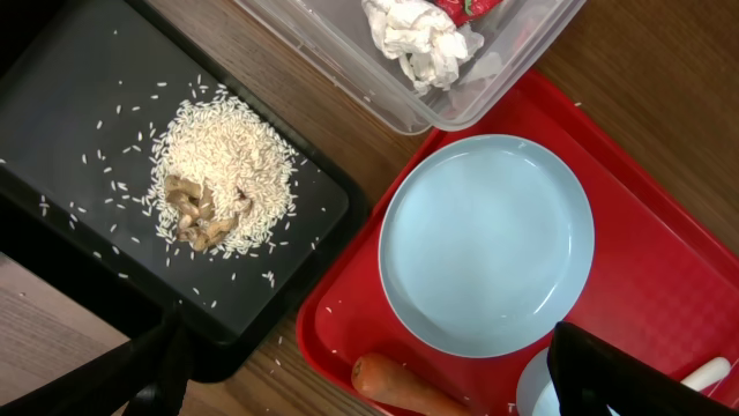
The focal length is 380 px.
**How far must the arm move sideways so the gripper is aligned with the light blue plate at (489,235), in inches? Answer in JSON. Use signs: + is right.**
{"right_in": 4.0}

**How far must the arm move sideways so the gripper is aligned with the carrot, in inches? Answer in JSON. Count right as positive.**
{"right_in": 0.5}

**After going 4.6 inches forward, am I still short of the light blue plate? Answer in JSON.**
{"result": true}

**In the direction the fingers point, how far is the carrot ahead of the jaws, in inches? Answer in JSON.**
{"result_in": 5.2}

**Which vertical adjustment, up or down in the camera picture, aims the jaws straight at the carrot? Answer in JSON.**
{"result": "down"}

